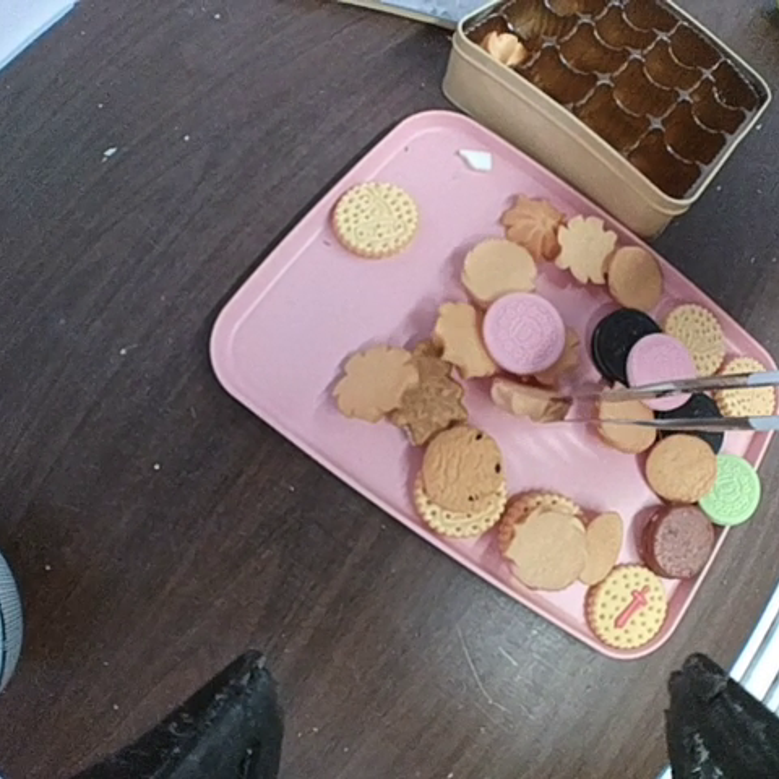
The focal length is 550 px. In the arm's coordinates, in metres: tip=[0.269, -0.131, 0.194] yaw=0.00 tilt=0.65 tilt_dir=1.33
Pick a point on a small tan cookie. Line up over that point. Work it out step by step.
Small tan cookie: pixel (374, 385)
Spot straight below the gripper: (409, 578)
Error right in the image ≈ -0.021 m
Error up in the image ≈ 0.097 m
Image right, in the arm's axes = (cos(yaw), sin(yaw)) = (cos(0.00), sin(0.00)) = (1.000, 0.000)
Image up, in the arm's axes = (-sin(yaw), cos(yaw)) = (0.000, 1.000)
Move = error right × image right + error up × image up = -0.021 × (1.000, 0.000) + 0.097 × (0.000, 1.000) = (-0.021, 0.097) m
Target = tip + move = (0.269, -0.131) + (-0.021, 0.097) = (0.248, -0.034) m
Length of the move = √((-0.021)² + 0.097²) = 0.099 m
Lined up before the move (within 0.02 m)? 0.099 ≥ 0.02, so no
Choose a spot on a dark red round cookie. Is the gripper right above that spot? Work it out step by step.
Dark red round cookie: pixel (675, 547)
Spot straight below the gripper: (409, 578)
Error right in the image ≈ 0.146 m
Error up in the image ≈ 0.014 m
Image right, in the arm's axes = (cos(yaw), sin(yaw)) = (cos(0.00), sin(0.00)) = (1.000, 0.000)
Image up, in the arm's axes = (-sin(yaw), cos(yaw)) = (0.000, 1.000)
Move = error right × image right + error up × image up = 0.146 × (1.000, 0.000) + 0.014 × (0.000, 1.000) = (0.146, 0.014) m
Target = tip + move = (0.269, -0.131) + (0.146, 0.014) = (0.415, -0.117) m
Length of the move = √(0.146² + 0.014²) = 0.147 m
Lined up (within 0.02 m)? 0.147 ≥ 0.02, so no
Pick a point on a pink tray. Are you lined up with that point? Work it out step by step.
Pink tray: pixel (315, 304)
Spot straight below the gripper: (409, 578)
Error right in the image ≈ -0.055 m
Error up in the image ≈ 0.144 m
Image right, in the arm's axes = (cos(yaw), sin(yaw)) = (cos(0.00), sin(0.00)) = (1.000, 0.000)
Image up, in the arm's axes = (-sin(yaw), cos(yaw)) = (0.000, 1.000)
Move = error right × image right + error up × image up = -0.055 × (1.000, 0.000) + 0.144 × (0.000, 1.000) = (-0.055, 0.144) m
Target = tip + move = (0.269, -0.131) + (-0.055, 0.144) = (0.214, 0.013) m
Length of the move = √((-0.055)² + 0.144²) = 0.154 m
Lined up (within 0.02 m)? 0.154 ≥ 0.02, so no
